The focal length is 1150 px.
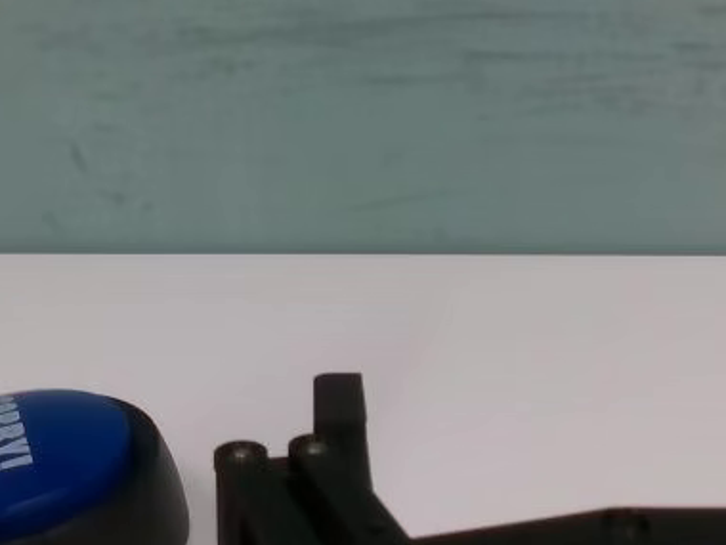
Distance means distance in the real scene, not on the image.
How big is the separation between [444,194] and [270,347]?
0.11 metres

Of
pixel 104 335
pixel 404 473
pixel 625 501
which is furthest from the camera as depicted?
pixel 104 335

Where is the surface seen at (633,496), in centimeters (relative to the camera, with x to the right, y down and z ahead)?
(7.3, 6.1, 32.4)

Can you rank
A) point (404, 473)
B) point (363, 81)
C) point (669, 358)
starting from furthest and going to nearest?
point (363, 81) → point (669, 358) → point (404, 473)

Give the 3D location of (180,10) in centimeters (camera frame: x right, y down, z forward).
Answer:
(-7.8, -11.2, 49.0)

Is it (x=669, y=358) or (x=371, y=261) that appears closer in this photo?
(x=669, y=358)

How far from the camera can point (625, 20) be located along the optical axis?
45.3cm

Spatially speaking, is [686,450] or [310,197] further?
[310,197]

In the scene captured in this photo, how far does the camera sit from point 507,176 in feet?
1.60

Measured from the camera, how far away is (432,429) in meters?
0.36

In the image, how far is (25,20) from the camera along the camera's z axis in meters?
0.51

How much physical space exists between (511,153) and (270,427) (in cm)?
17.4

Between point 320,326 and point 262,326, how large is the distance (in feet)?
0.07

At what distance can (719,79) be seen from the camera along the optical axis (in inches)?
17.91

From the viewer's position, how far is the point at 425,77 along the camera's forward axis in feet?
1.57

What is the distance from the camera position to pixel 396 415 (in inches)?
14.76

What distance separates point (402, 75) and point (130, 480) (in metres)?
0.24

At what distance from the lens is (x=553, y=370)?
39.7 centimetres

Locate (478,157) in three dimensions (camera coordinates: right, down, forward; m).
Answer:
(0.049, -0.048, 0.488)

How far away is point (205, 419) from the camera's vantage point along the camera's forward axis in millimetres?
382

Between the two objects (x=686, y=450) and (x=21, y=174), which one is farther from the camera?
(x=21, y=174)

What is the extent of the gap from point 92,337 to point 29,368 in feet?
0.10

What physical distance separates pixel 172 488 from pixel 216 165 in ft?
0.75
